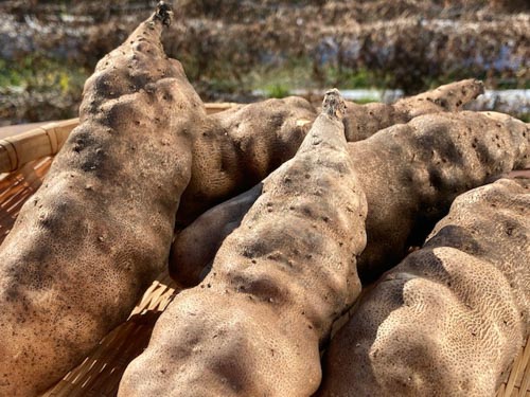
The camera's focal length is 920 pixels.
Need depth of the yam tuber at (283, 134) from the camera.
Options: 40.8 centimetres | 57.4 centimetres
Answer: 57.4 centimetres
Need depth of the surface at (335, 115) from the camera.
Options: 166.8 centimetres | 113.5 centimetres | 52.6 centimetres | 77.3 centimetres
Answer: 52.6 centimetres
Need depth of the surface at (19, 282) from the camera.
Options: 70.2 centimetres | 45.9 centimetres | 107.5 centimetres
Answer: 45.9 centimetres
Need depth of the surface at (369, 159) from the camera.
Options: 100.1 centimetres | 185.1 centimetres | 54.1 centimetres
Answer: 54.1 centimetres
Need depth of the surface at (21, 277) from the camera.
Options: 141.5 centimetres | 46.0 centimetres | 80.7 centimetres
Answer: 46.0 centimetres
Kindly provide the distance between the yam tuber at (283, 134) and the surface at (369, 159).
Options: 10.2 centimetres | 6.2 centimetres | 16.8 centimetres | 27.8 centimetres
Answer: 6.2 centimetres
